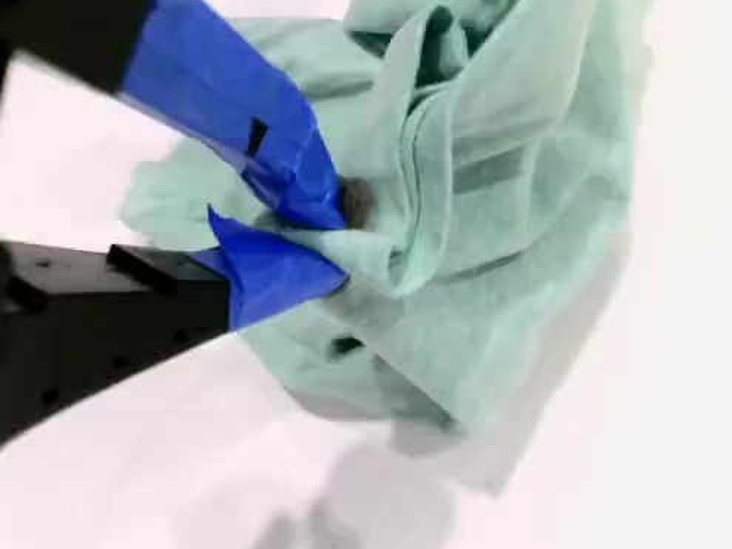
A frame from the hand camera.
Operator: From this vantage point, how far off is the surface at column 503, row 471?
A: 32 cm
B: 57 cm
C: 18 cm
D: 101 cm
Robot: C
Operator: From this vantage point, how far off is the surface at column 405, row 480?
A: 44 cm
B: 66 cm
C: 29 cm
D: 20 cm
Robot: D
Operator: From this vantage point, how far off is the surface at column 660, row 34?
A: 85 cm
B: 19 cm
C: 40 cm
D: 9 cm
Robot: B
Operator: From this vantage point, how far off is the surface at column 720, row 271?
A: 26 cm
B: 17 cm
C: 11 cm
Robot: B
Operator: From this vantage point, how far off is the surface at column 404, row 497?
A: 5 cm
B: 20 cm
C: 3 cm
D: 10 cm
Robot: B
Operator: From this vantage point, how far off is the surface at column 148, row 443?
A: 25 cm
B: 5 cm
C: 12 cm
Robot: A
